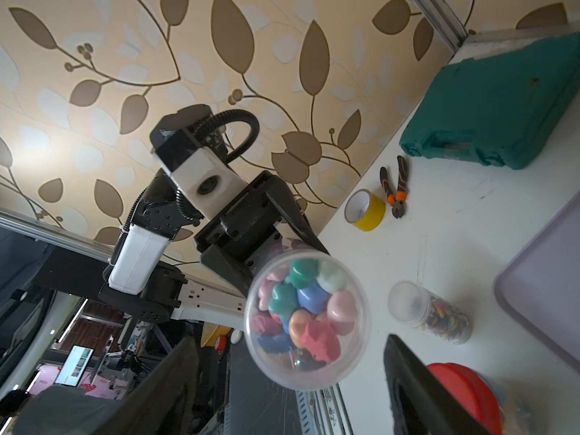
What's the horizontal offset of the red-lidded jar from the tool tip in this view? Give it in cm.
Approximately 19.0 cm to the right.
Tell me which way, left or right, the TCP should go for the lilac tray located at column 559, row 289.
Right!
how far do I still have to push forward to be even with the red-lidded jar
Give it in cm.
7.1 cm along the approach axis.
How far forward, along the gripper's axis, is the lilac tray from the tips of the jaws? Give it in cm.
16.6 cm from the fingertips.
